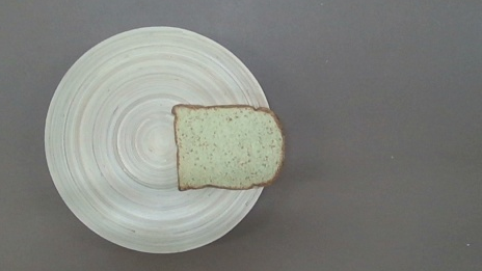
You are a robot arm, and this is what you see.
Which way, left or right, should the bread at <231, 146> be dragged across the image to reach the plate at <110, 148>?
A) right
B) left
B) left
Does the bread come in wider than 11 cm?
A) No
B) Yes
B) Yes
